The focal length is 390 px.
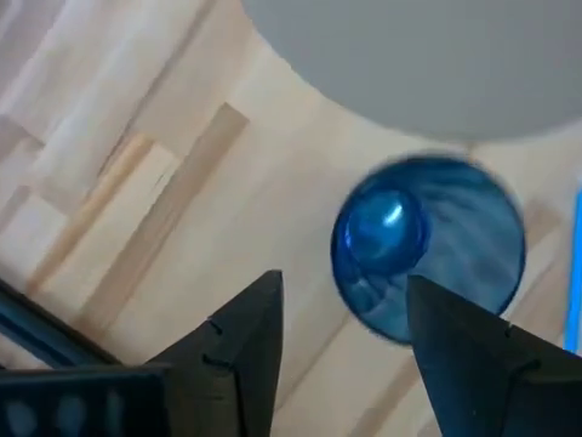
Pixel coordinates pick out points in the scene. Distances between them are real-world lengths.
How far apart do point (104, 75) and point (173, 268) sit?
0.481ft

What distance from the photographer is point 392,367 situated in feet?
0.950

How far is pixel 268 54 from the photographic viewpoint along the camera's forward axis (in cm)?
28.0

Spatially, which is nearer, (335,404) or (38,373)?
(38,373)

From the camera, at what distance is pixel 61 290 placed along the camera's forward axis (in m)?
0.299

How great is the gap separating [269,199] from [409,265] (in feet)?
0.363

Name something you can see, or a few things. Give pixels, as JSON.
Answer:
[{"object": "cup", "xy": [428, 248]}]

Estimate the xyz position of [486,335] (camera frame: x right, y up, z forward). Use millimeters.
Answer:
(35, -21, 68)

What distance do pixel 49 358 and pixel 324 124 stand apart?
25.6 cm

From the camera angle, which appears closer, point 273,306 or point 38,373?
point 38,373

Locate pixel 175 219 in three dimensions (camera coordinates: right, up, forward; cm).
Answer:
(-8.4, 0.0, 29.1)

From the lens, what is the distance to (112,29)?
0.934ft

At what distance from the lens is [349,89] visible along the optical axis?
27.8cm

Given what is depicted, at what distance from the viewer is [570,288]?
0.279 m

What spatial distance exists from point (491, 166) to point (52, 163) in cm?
31.9

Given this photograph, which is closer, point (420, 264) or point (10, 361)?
point (420, 264)

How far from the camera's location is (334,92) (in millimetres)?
279

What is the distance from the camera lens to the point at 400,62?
27.5 centimetres
